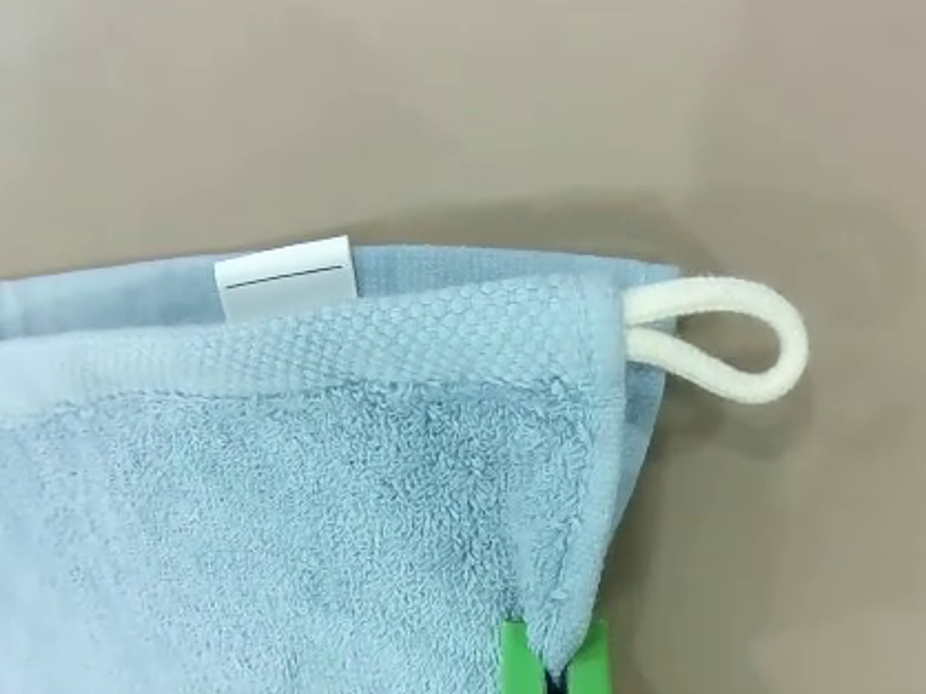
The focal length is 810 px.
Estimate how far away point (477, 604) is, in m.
0.147
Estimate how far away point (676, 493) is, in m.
0.156
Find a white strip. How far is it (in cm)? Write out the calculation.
Location: (692, 296)
Endpoints: (715, 278), (715, 393)
Size in the image = 393 - 278 = 115 px
Real size ≈ 1.9 cm
Distance from the camera = focal length × real size / size in the image = 810 × 1.9 / 115 = 13.4 cm
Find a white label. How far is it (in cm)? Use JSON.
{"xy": [282, 282], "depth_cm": 15.3}
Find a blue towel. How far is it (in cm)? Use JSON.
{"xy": [169, 566], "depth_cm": 16.1}
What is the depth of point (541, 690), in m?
0.126
